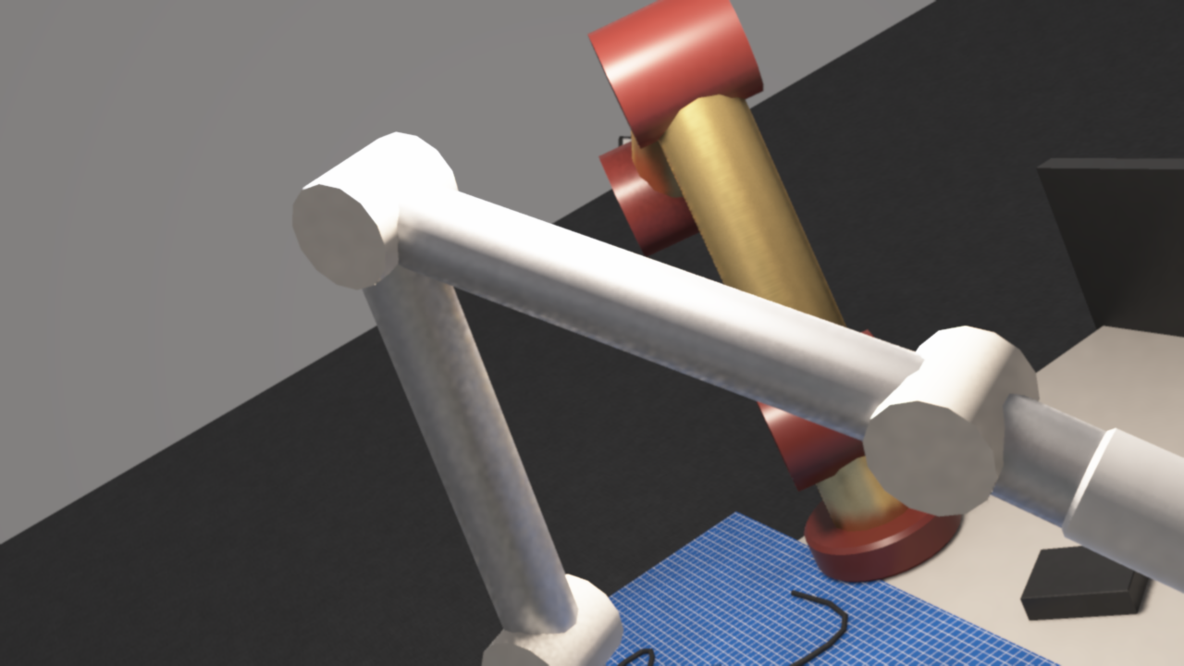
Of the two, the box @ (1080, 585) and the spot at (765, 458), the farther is the spot at (765, 458).
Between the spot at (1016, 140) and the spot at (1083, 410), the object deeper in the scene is the spot at (1016, 140).
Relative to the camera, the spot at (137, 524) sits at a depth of 4.6 m.
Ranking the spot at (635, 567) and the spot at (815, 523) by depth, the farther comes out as the spot at (635, 567).
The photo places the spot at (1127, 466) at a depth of 0.7 m.
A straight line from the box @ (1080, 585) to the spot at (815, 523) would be 0.3 m long.
